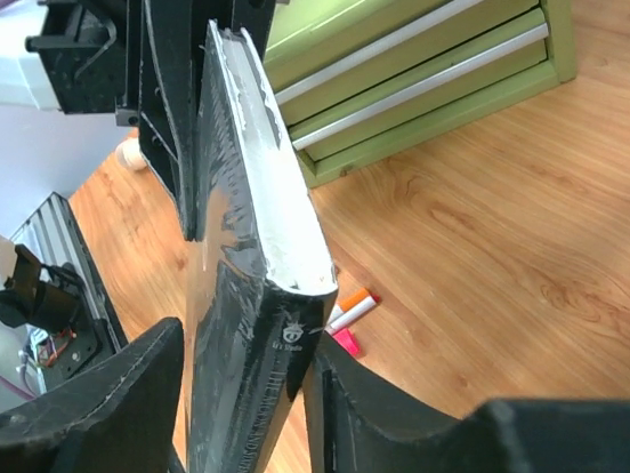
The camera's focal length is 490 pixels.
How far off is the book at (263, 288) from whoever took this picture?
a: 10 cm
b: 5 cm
a
